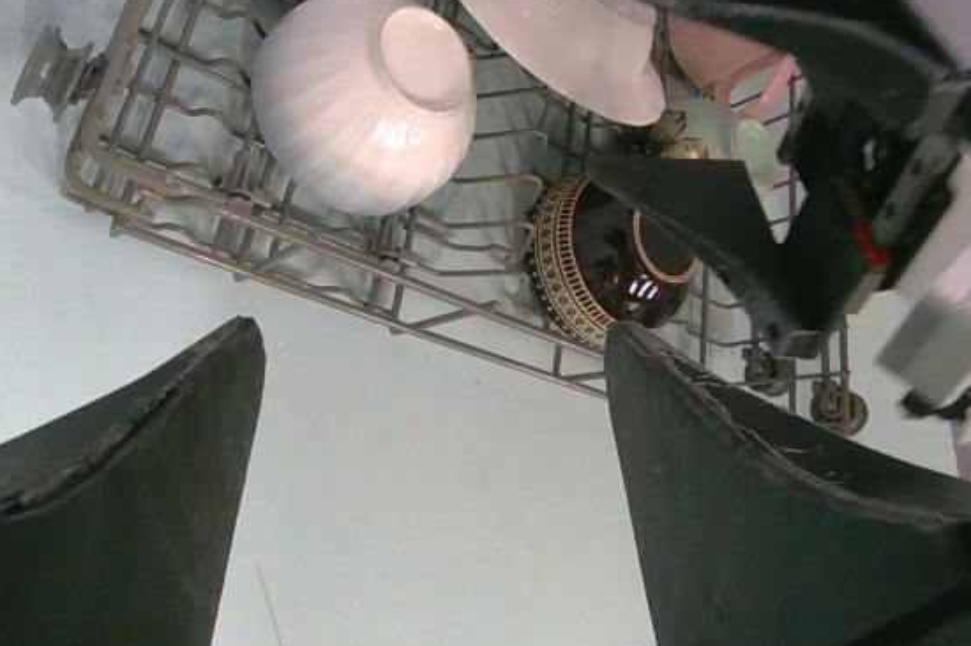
Q: Along the horizontal axis of the image, is the white bowl at <364, 85> left or right of the dish rack at <172, 168>?
A) right
B) left
A: A) right
Q: Is the white bowl at <364, 85> under 20 cm across?
A) No
B) Yes
A: B) Yes
